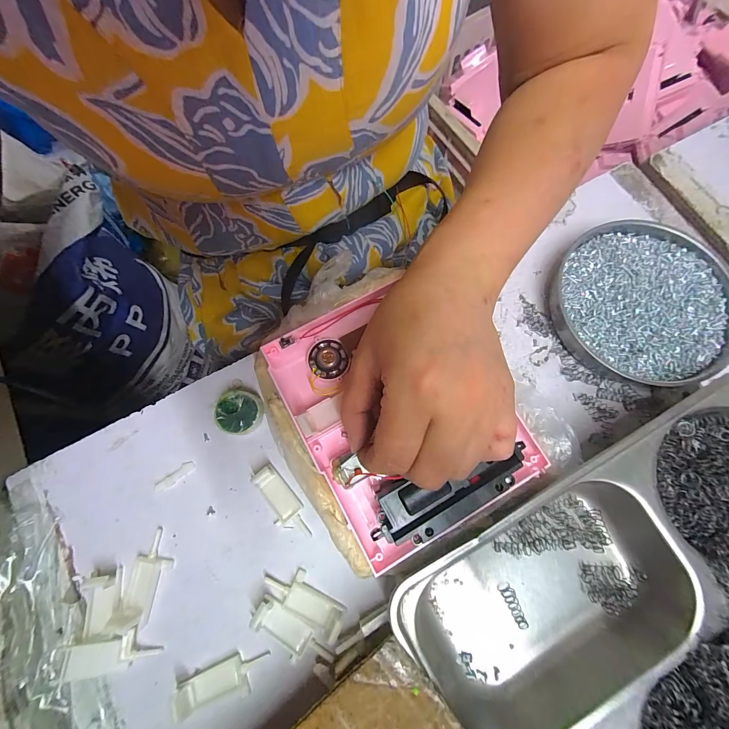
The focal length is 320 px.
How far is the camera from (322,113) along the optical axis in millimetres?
178

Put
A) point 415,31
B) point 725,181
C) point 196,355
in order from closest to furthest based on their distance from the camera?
point 415,31
point 725,181
point 196,355

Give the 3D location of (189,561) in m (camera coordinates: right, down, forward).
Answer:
(-0.126, 0.141, 0.231)

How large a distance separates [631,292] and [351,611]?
32.4 centimetres

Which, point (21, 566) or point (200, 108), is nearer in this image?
point (200, 108)

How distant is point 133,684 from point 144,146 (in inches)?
12.94

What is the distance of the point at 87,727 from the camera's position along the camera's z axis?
8.11 inches

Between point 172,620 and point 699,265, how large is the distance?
478 millimetres

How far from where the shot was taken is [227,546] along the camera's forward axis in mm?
234

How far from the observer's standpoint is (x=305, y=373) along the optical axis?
0.773 ft

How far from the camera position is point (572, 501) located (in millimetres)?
224

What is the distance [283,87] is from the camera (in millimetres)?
160

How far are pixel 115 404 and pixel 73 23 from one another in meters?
0.649

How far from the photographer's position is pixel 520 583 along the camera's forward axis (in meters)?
0.217

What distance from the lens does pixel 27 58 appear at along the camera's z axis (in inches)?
5.19

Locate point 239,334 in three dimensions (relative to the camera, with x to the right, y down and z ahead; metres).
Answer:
(-0.132, -0.032, 0.339)

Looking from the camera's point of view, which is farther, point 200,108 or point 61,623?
point 61,623

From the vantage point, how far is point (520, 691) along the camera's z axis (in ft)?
0.658

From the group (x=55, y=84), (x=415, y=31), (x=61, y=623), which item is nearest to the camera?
(x=55, y=84)

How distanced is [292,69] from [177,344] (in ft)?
2.168

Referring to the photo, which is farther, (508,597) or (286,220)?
(286,220)

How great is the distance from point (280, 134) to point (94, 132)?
9.0cm

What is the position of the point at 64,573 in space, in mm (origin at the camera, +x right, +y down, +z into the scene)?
(-213, 148, 229)
